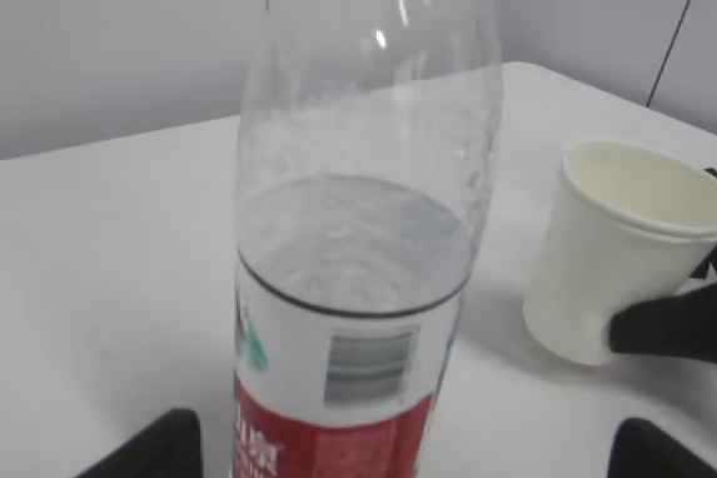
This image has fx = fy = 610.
Should the arm shift up or down, in the image from its camera, to be aimed at the bottle? Answer in a sentence.
=> Pointing the TCP at the bottle means moving it in the image up.
In the approach direction, what's the distance between the fingertips and the bottle? Roughly is fine. Answer in a sentence.
=> Depth-wise, along the approach, the bottle lies in front of the fingers by 0.04 meters.
Give the lateral move that would center the gripper on the cup. Roughly is fine. Answer in a sentence.
=> Seen from the wrist camera, the cup is offset from the fingertips by 0.10 meters right.
Does the bottle lie on the left-hand or right-hand side of the gripper? Answer in a sentence.
=> In the photo, the bottle is found to the left of the gripper.
Checking: how far is the cup from my camera right now? Roughly is fine. Answer in a sentence.
=> The estimated depth of the cup from the camera is 0.27 meters.
